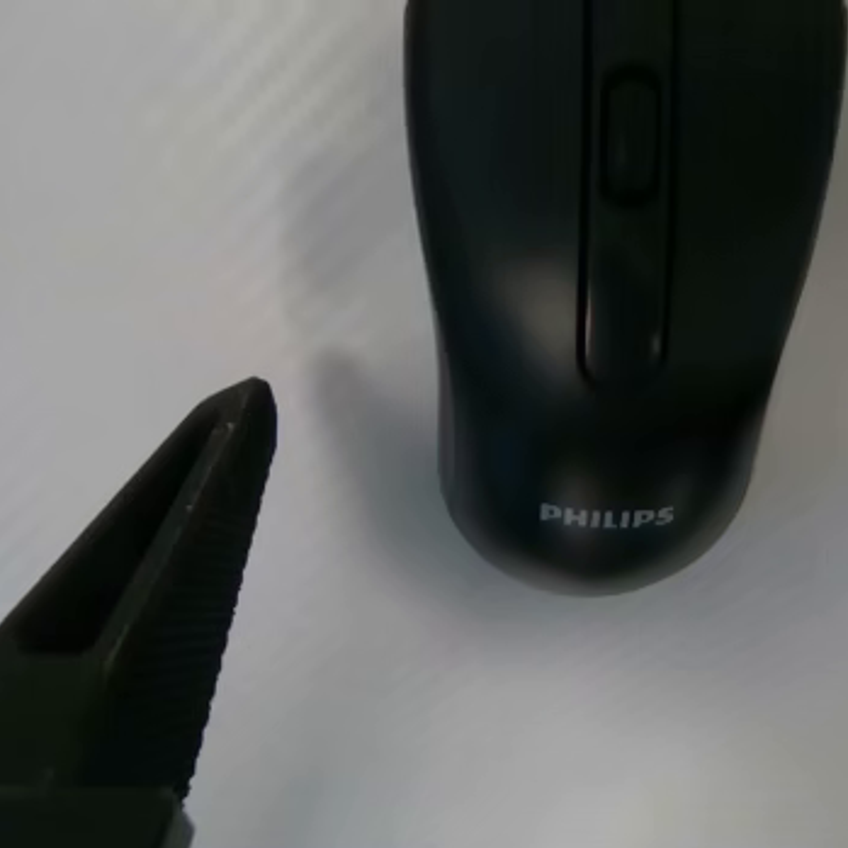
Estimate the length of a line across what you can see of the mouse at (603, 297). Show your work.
Actual size ≈ 5.2 cm
Opposite edges: (431, 297), (798, 297)
Apparent size = 798 − 431 = 367 px
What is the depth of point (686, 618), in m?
0.173
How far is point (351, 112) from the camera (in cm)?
12.6
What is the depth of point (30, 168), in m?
0.131
